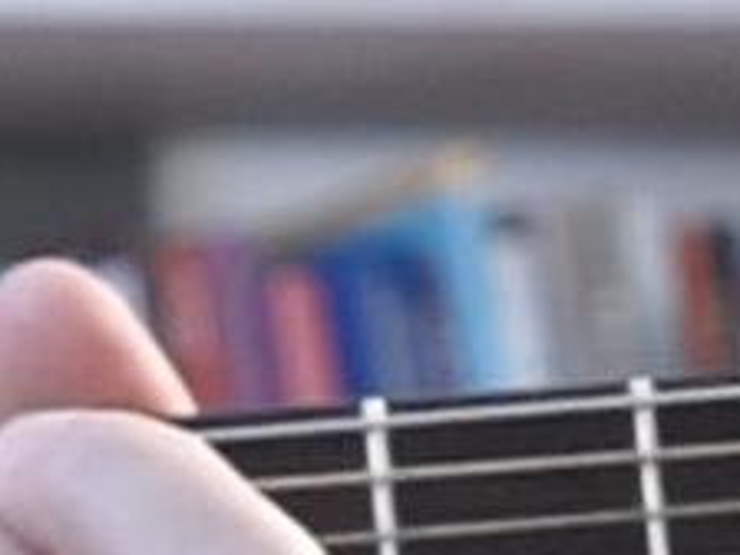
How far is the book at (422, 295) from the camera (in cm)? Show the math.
Edge pixels: (423, 201), (422, 395)
Real span ≈ 4.4 cm
Span in pixels = √((423 − 422)² + (395 − 201)²) = 194 px
Focal length ≈ 7780 px
Distance = focal length × real span ÷ span in pixels = 7780 × 4.4 ÷ 194 = 176.5 cm
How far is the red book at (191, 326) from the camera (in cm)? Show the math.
Edge pixels: (179, 242), (201, 410)
Real span ≈ 3.8 cm
Span in pixels = √((201 − 179)² + (410 − 242)²) = 169 px
Distance = focal length × real span ÷ span in pixels = 7780 × 3.8 ÷ 169 = 174.9 cm
